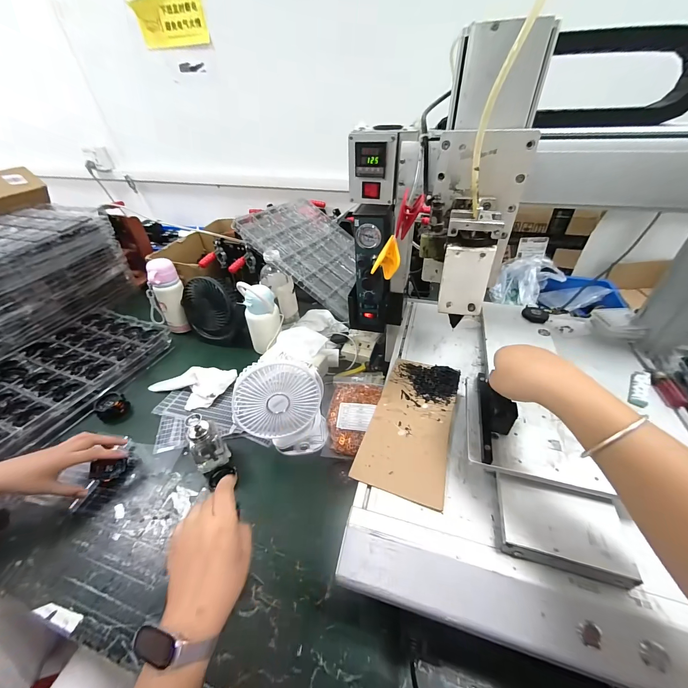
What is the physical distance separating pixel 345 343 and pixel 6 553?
700mm

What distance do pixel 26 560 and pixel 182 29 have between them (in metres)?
1.41

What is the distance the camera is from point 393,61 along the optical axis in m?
1.42

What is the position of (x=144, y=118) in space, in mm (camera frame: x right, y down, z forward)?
(-817, -924, 1228)

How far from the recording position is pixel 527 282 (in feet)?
2.83

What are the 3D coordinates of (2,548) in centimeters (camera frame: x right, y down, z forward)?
(-53.1, 31.8, 47.3)

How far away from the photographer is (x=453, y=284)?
0.38m

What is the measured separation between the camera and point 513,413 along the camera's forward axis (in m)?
0.38

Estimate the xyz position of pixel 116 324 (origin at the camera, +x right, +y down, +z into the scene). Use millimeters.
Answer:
(-646, -55, 859)

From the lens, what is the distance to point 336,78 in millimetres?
1414

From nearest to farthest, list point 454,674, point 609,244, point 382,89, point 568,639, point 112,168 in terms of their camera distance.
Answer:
point 568,639, point 454,674, point 609,244, point 112,168, point 382,89

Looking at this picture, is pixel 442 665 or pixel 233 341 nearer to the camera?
pixel 442 665

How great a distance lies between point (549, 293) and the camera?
3.001 feet

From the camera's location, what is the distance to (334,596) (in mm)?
420

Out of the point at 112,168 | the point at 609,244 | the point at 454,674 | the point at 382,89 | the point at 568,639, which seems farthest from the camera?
the point at 382,89

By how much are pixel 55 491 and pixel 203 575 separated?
0.42 metres

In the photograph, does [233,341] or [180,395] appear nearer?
[180,395]

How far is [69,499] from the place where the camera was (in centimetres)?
51.2

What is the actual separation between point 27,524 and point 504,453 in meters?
0.75

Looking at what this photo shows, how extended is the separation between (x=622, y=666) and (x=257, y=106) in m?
1.87

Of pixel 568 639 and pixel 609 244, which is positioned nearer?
pixel 568 639

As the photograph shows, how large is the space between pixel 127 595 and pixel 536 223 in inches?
47.20

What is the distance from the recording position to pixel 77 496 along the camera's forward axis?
517 millimetres
